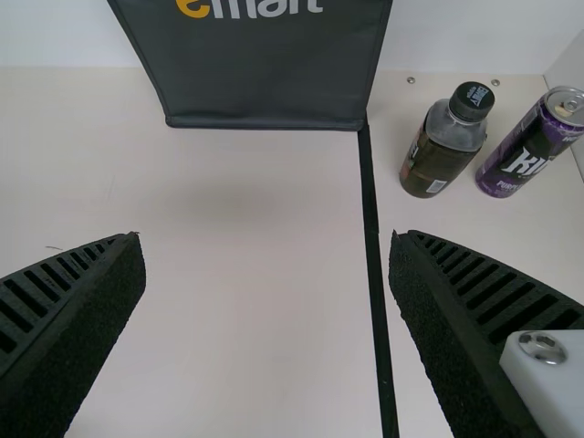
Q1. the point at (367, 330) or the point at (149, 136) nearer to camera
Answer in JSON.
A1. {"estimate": "point at (367, 330)"}

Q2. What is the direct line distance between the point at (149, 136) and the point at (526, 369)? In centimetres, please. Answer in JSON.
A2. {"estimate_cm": 56.1}

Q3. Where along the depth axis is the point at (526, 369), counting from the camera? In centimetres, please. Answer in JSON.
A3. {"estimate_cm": 5.8}

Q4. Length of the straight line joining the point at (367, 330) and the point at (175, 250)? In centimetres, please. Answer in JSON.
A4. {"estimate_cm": 25.7}

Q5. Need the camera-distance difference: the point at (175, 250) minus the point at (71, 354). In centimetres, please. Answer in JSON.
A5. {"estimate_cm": 38.5}

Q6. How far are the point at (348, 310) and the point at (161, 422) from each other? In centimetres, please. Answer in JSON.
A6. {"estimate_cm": 23.8}

